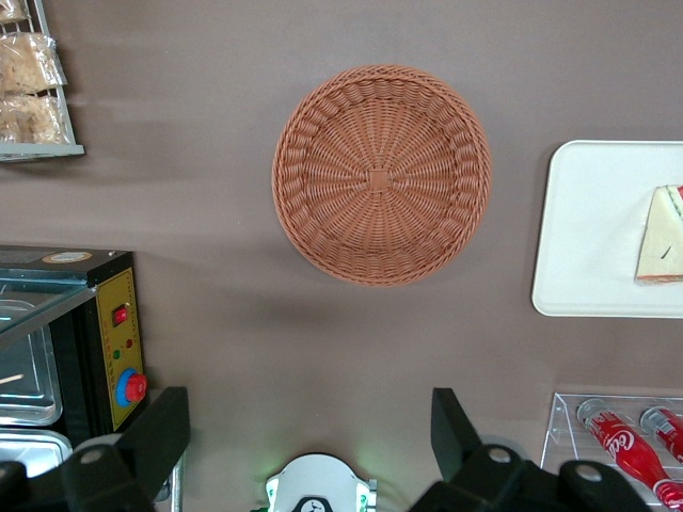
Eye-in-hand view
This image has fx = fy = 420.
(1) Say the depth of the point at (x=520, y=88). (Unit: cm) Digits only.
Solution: 56.8
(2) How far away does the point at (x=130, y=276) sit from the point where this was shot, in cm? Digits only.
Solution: 63.8
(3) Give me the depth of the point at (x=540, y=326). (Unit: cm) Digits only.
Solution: 66.3
